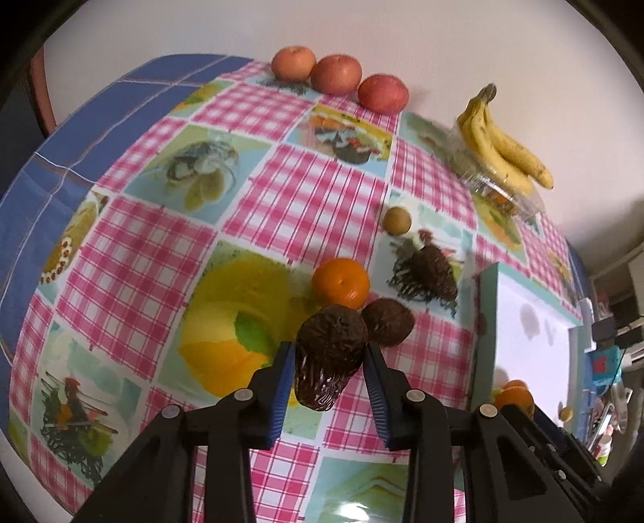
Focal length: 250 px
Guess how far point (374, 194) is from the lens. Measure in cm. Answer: 23.2
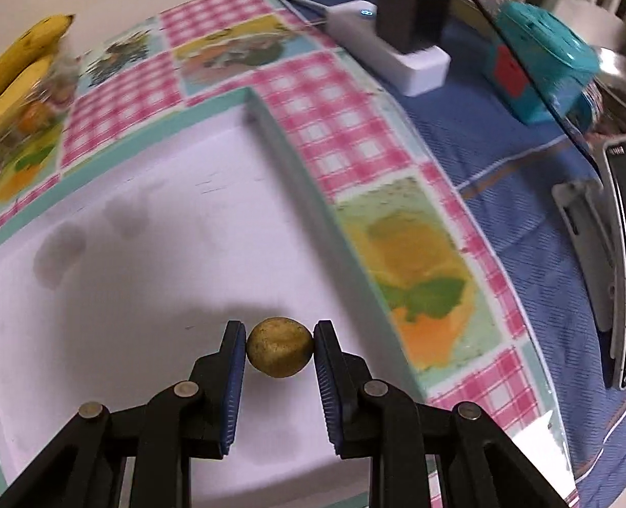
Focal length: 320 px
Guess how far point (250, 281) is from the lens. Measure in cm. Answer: 16.1
